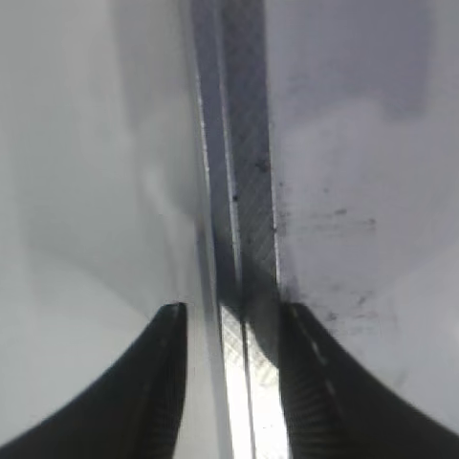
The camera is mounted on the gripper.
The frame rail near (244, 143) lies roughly 53 millimetres from the fingertips.
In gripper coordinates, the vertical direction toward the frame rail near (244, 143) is up.
